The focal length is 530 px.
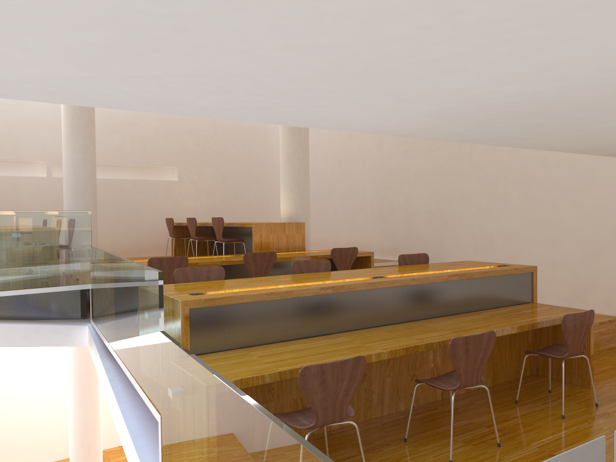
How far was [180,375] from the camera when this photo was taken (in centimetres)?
248

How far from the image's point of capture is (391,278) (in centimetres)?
383

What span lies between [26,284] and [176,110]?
5.07 metres

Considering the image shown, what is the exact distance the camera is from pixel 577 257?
18.9 ft

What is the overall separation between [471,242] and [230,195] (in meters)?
5.11

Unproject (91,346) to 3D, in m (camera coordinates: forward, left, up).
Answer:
(5.28, 2.14, -1.15)

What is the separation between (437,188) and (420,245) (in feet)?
2.85

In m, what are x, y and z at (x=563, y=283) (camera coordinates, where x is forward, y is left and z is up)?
(5.92, -2.84, -0.58)

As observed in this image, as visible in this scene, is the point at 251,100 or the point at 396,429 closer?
the point at 251,100

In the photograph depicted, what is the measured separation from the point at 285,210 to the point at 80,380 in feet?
11.9

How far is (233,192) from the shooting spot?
34.4 feet

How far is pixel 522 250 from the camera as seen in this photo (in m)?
6.34

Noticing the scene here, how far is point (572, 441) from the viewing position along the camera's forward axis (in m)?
3.20

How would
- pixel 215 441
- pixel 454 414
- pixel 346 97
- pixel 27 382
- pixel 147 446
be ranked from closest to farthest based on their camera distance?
1. pixel 346 97
2. pixel 215 441
3. pixel 147 446
4. pixel 454 414
5. pixel 27 382

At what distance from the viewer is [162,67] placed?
66cm

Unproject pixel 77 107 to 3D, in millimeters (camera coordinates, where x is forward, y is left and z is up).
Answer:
(7164, 3098, 1660)

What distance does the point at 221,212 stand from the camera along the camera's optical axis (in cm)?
1036

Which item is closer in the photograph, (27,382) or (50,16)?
(50,16)

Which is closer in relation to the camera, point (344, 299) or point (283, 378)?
point (283, 378)

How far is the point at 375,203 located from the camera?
860cm

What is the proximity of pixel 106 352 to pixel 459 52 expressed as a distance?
486 cm

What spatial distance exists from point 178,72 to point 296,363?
2276 millimetres

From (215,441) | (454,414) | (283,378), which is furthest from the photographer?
(454,414)
